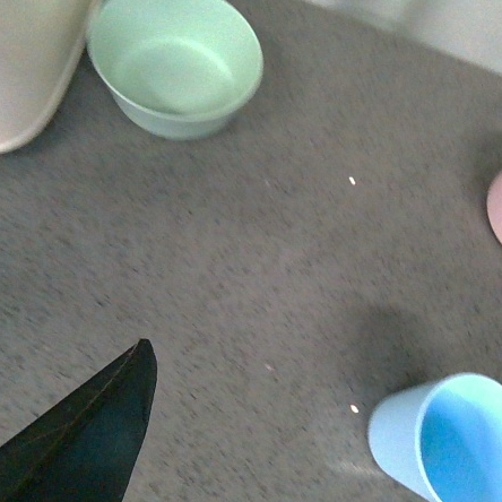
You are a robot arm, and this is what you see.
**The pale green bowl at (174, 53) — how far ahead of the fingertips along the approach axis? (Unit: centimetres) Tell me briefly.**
32.4 cm forward.

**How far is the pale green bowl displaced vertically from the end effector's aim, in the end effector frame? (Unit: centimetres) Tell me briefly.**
That's 3.5 cm up, gripper frame.

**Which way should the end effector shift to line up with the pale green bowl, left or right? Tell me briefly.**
Confirmed: left.

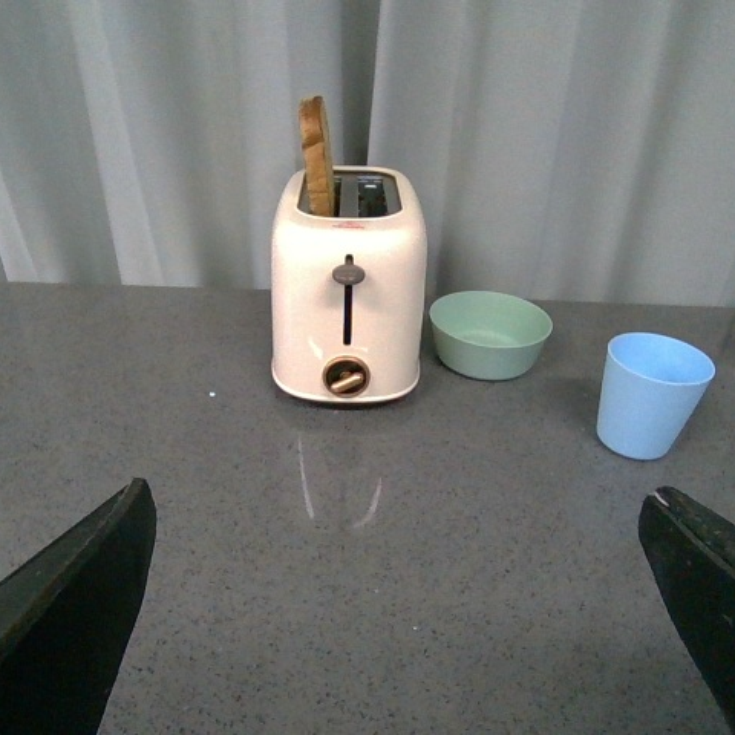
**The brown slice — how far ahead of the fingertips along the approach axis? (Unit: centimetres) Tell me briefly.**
44.4 cm forward.

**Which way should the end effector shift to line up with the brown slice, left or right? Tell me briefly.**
Confirmed: left.

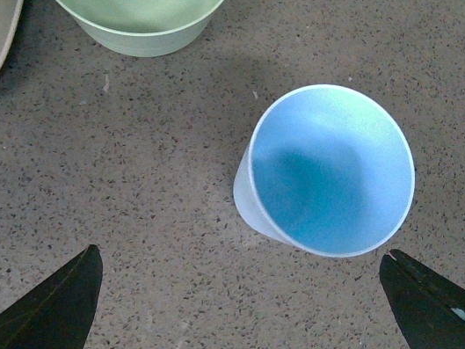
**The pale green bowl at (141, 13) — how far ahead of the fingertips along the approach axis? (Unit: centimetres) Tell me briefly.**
18.9 cm forward.

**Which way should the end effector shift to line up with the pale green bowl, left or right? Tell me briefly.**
Confirmed: left.

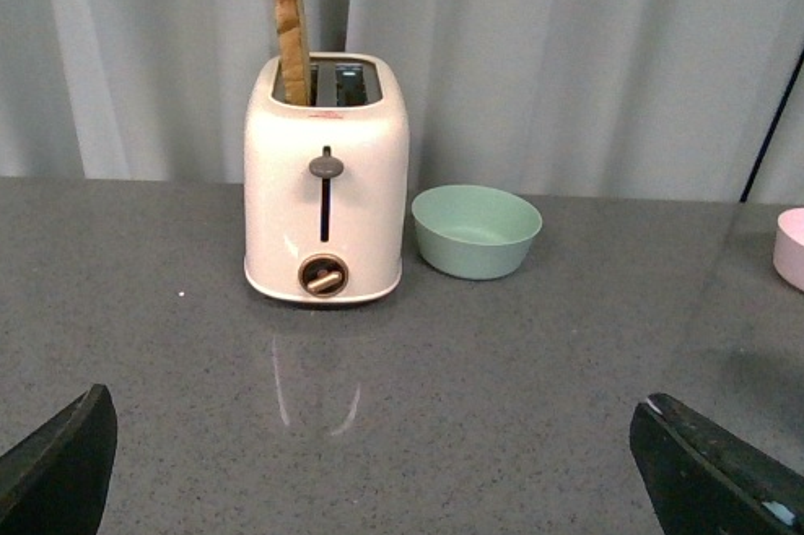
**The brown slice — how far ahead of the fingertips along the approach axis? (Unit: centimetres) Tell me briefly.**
44.7 cm forward.

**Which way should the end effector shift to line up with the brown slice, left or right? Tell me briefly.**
Confirmed: left.

